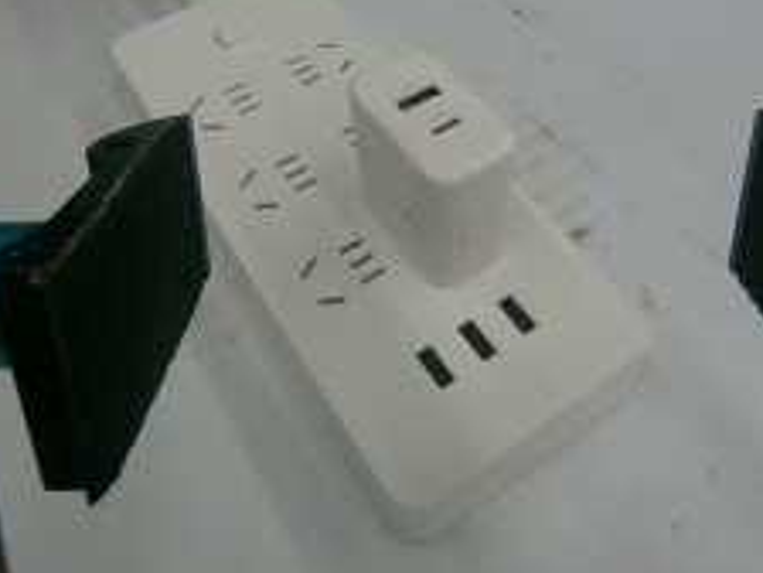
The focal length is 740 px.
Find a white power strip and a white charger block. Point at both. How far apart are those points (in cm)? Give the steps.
White power strip: pixel (458, 376), depth ≈ 19.8 cm
White charger block: pixel (434, 141), depth ≈ 18.6 cm
Difference in the image plane ≈ 6.2 cm
Depth difference = 19.8 - 18.6 = 1.2 cm
Distance = √(difference in the image plane² + depth difference²) = √(6.2² + 1.2²) = 6.3 cm
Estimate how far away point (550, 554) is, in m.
0.197
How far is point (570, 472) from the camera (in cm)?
21.1
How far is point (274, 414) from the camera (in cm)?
22.4
